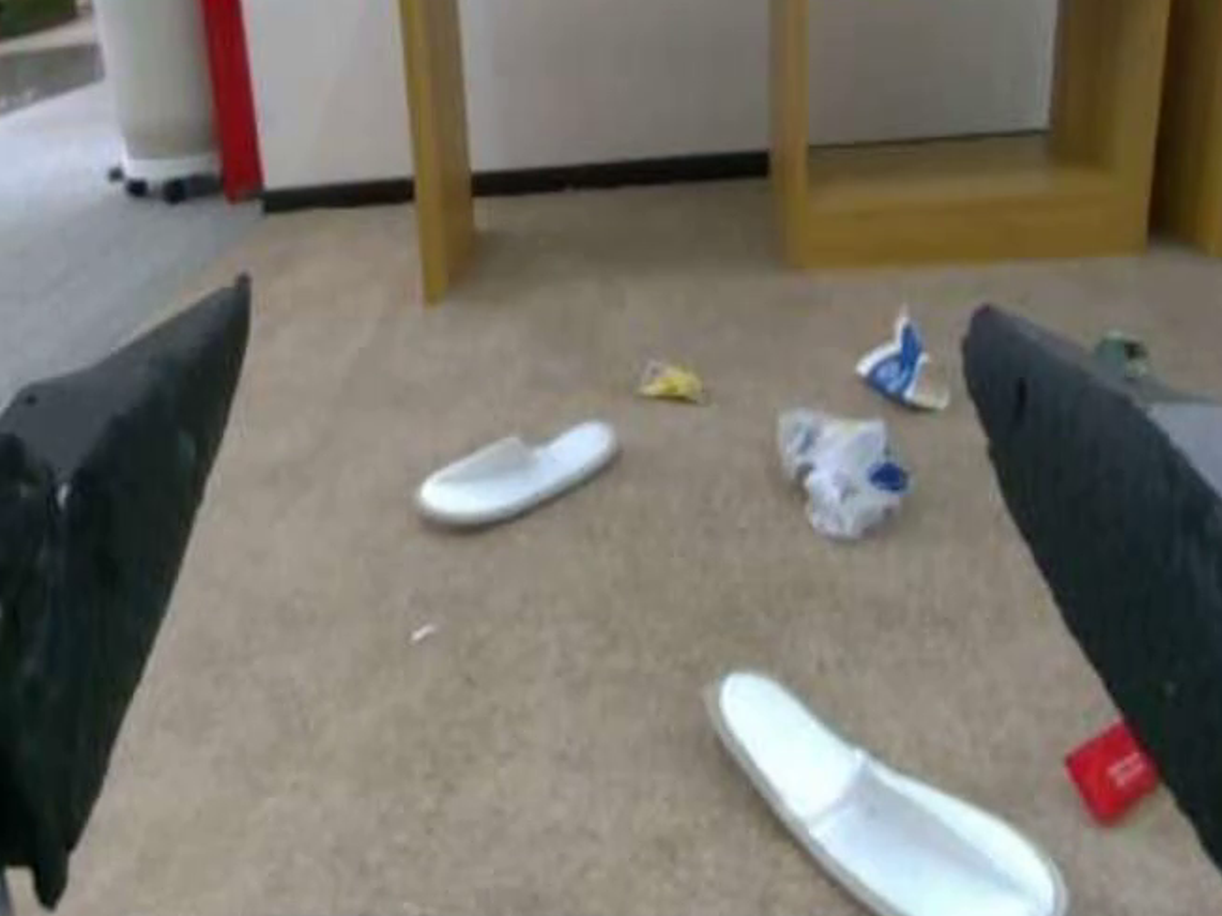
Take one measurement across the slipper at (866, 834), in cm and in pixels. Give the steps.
True span ≈ 8.2 cm
Edges: (837, 882), (903, 775)
Span in the image = √((903 - 837)² + (882 - 775)²) = 126 px
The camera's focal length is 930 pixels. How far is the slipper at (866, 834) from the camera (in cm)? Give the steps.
Depth = focal length × true span / span in the image = 930 × 8.2 / 126 = 60.5 cm
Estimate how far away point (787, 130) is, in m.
1.54
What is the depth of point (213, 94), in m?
2.26
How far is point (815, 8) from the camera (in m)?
1.99
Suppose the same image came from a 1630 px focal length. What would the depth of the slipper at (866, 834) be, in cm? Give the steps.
Depth = focal length × true span / span in the image = 1630 × 8.2 / 126 = 106.1 cm
